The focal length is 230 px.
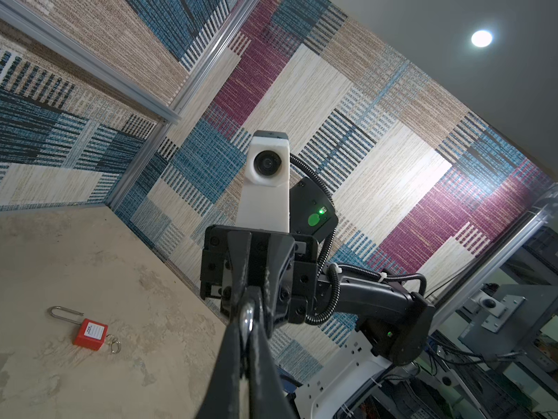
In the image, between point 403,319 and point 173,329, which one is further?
point 173,329

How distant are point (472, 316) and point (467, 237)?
0.268 metres

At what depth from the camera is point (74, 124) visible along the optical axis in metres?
0.498

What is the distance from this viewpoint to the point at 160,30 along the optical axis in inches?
20.81

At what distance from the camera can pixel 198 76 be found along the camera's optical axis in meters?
0.732

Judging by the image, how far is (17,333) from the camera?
1.072ft

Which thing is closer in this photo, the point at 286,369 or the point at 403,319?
the point at 403,319

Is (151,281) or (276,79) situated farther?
(276,79)

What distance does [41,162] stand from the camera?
48.2 cm

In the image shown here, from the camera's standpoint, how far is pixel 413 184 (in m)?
0.759

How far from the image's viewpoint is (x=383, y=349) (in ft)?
1.423

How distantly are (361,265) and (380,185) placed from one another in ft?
0.785

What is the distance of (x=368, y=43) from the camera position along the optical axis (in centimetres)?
72.4

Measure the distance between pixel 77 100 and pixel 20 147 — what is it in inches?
5.83

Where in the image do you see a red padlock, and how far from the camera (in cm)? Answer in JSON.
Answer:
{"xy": [90, 332], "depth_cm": 39.4}

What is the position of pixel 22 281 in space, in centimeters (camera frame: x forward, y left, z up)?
(38.1, 48.1, -12.8)

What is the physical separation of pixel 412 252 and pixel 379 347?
42.6 centimetres

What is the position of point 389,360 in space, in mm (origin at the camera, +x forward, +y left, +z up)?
(431, -181, -237)
